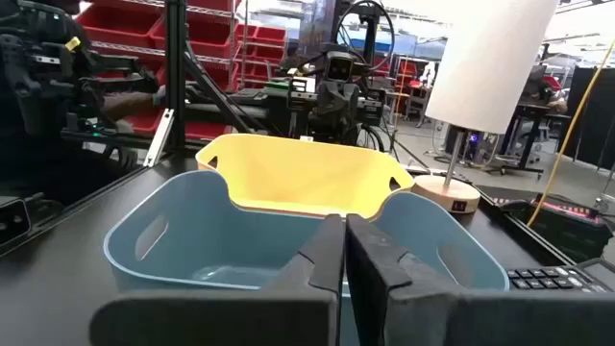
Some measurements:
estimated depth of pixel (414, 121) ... 4974 millimetres
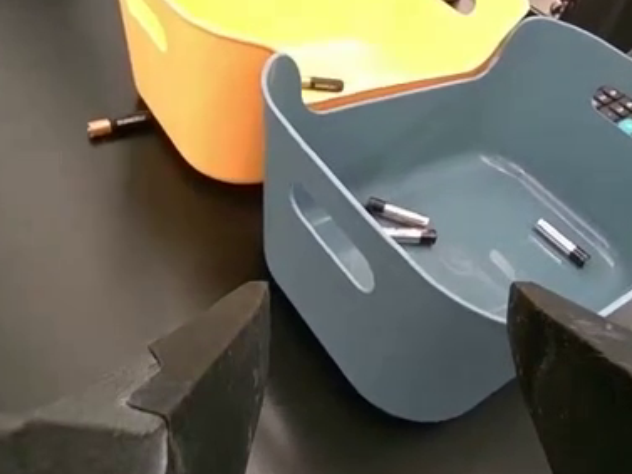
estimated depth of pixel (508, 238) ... 383 millimetres
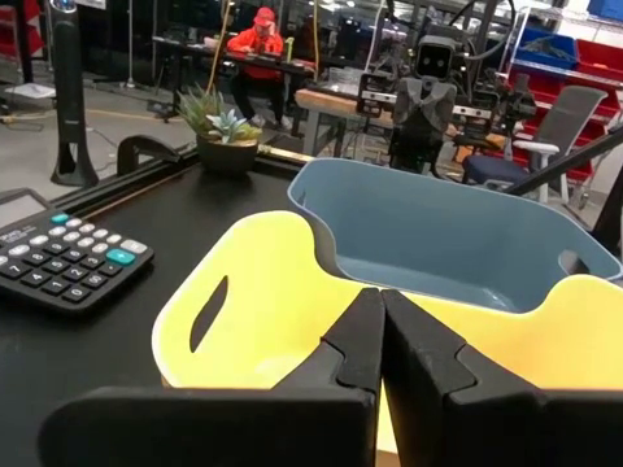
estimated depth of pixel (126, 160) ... 740 millimetres
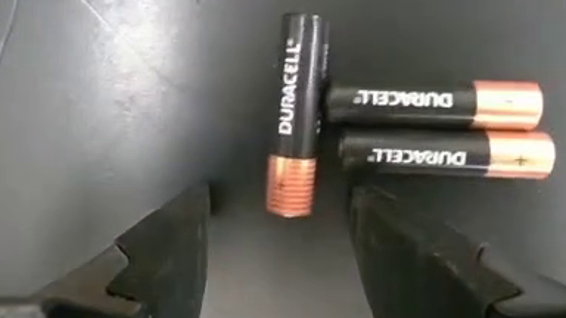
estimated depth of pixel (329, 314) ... 134 millimetres
